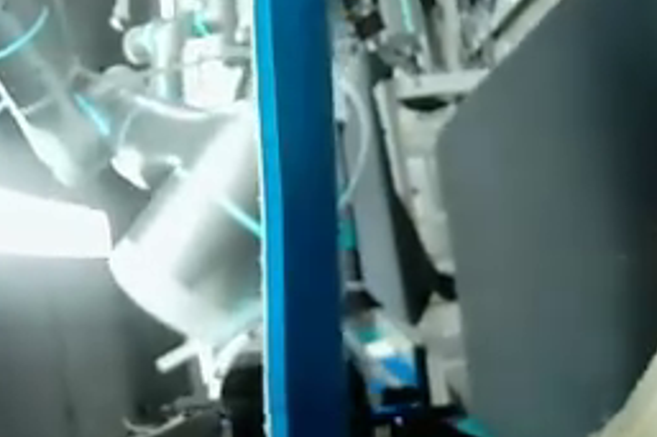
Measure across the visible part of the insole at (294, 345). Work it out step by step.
Real span ≈ 1.1 cm
Endpoints: (263, 347), (343, 343)
Span in the image = √((343 − 263)² + (347 − 343)²) = 80 px
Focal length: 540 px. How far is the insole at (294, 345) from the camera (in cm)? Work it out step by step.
Depth = focal length × real span ÷ span in the image = 540 × 1.1 ÷ 80 = 7.4 cm
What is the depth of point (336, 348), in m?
0.074
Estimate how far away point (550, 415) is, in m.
0.418
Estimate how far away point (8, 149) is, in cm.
336.5
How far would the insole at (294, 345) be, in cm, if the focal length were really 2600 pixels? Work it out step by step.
Depth = focal length × real span ÷ span in the image = 2600 × 1.1 ÷ 80 = 35.8 cm
